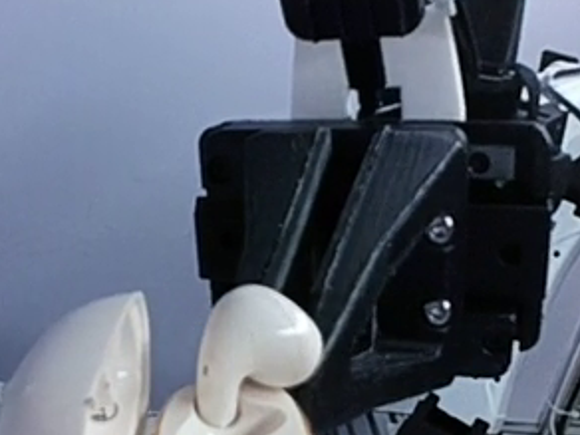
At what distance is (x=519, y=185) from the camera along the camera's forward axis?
0.579ft

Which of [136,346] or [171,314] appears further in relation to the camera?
[171,314]

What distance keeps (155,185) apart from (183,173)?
31 millimetres

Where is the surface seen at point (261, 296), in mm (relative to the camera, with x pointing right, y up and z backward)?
(-4, -12, -105)

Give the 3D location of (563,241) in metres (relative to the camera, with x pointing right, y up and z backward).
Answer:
(0.223, -0.019, -0.524)

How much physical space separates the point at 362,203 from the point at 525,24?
23.45 inches

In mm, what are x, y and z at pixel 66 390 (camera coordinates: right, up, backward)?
(-25, -19, -71)

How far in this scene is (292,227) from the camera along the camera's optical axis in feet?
0.460

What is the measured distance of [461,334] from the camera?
172mm

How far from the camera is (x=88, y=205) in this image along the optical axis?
0.669 m

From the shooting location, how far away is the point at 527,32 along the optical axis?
0.656 meters

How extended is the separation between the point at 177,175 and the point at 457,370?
528 mm

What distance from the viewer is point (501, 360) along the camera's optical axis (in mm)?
178

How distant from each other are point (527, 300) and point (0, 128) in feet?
1.935

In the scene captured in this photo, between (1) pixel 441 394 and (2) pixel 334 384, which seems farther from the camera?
(1) pixel 441 394

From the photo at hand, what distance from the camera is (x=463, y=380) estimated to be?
0.510 meters

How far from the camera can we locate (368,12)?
0.534ft

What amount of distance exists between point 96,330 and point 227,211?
0.106m

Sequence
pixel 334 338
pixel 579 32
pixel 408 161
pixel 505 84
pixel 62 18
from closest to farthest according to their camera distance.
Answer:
pixel 334 338 → pixel 408 161 → pixel 505 84 → pixel 62 18 → pixel 579 32

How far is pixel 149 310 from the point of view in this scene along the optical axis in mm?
709

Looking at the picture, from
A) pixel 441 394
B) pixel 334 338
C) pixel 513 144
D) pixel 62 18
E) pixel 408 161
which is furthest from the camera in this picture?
pixel 62 18

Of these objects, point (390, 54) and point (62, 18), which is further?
point (62, 18)

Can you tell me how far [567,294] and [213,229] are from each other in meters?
0.668
